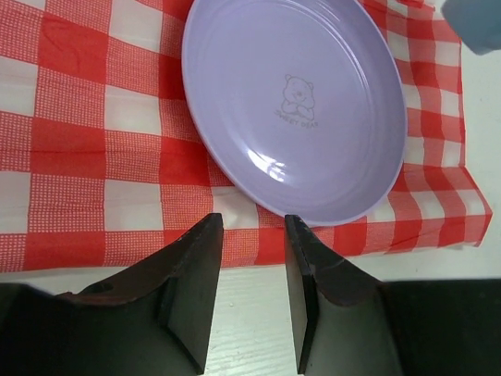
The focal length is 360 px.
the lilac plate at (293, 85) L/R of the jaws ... Right
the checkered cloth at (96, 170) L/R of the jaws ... Left
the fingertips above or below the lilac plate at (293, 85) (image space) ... Below
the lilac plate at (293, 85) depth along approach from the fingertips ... 15.1 cm
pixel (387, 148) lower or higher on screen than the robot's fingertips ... Higher
